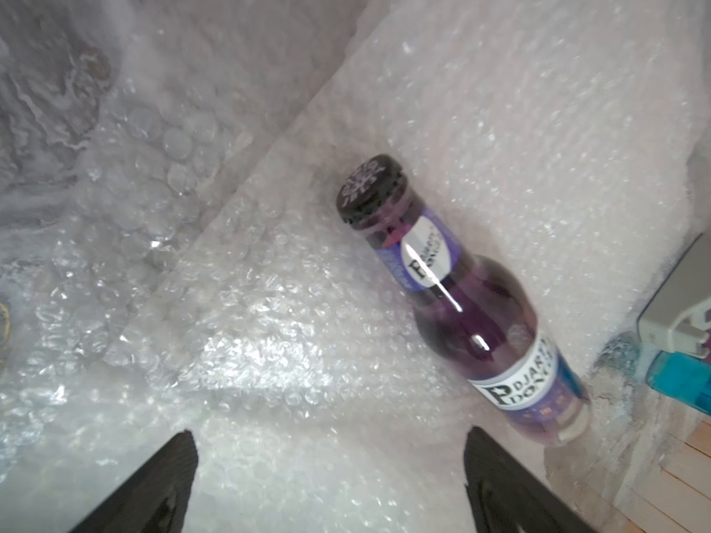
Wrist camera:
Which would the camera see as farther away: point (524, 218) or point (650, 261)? point (650, 261)
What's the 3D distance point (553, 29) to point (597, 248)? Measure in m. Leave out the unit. 0.162
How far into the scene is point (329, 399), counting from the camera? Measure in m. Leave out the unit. 0.170
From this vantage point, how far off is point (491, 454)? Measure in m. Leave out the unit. 0.082
